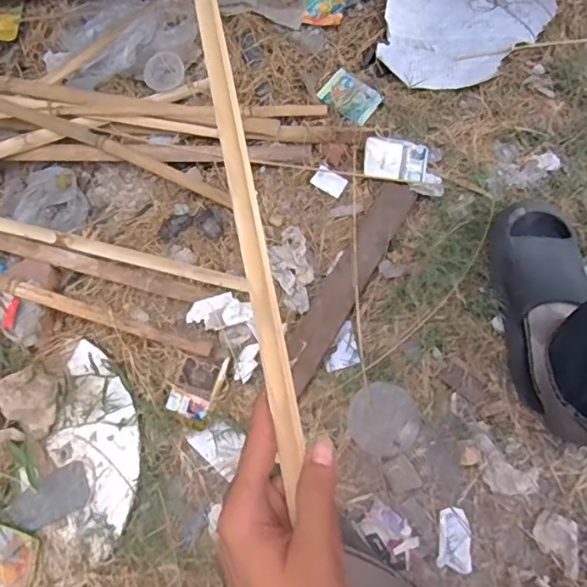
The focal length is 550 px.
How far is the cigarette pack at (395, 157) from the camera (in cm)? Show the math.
Edge pixels: (363, 157), (427, 165)
True size ≈ 10.0 cm
Size in pixels = √((427 − 363)² + (165 − 157)²) = 64 px
Distance from the camera = focal length × true size ÷ size in pixels = 550 × 10.0 ÷ 64 = 85.9 cm
